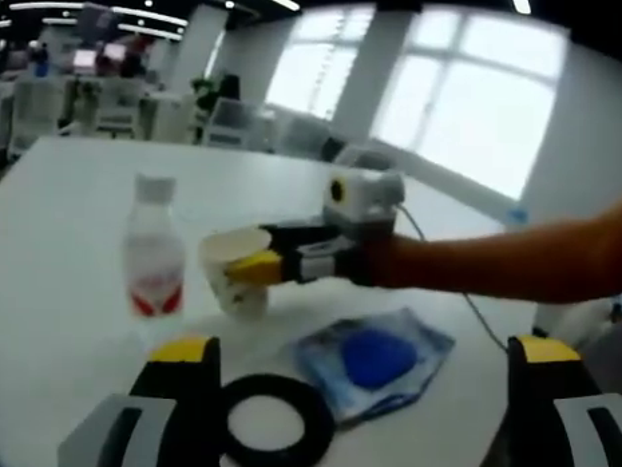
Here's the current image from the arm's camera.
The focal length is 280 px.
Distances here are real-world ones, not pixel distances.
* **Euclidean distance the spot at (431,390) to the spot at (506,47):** 2.94 m.
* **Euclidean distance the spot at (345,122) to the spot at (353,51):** 0.99 m.
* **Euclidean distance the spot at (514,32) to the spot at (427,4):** 1.14 m.
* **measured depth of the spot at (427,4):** 2.28 m.
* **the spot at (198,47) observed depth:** 4.30 m.
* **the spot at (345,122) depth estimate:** 3.25 m.
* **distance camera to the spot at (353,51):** 3.07 m.
